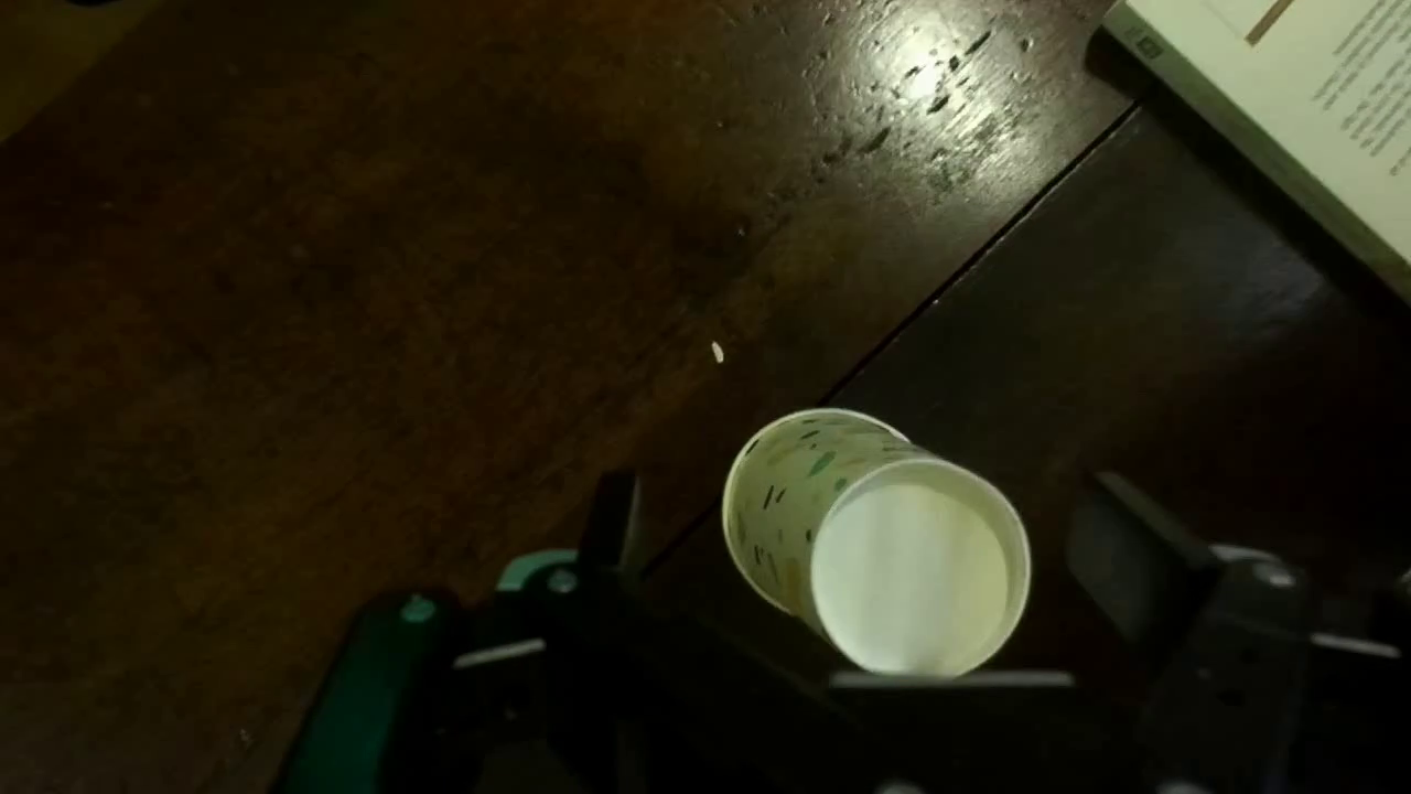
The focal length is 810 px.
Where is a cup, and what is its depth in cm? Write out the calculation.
Pixel: (874, 533)
Edges: (816, 631), (933, 455)
Apparent size = √((933 − 816)² + (631 − 455)²) = 211 px
Real size ≈ 5.6 cm
Distance from the camera = focal length × real size / apparent size = 810 × 5.6 / 211 = 21.5 cm
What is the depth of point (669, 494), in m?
0.33
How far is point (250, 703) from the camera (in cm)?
32.0
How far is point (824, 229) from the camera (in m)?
0.33
